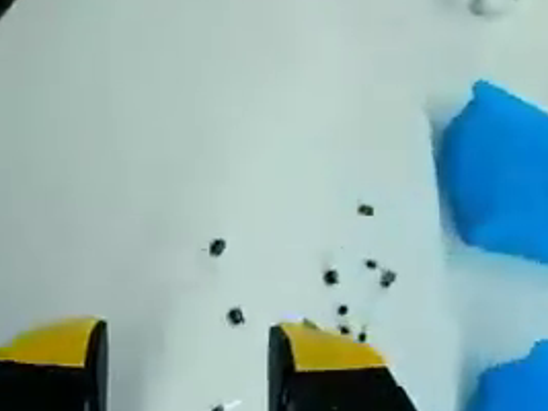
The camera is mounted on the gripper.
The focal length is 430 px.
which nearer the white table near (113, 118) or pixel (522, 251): The white table near (113, 118).
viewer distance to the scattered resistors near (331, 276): 24.4 cm.
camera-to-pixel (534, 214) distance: 26.9 cm.
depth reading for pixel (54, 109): 23.1 cm.
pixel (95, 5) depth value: 28.0 cm.
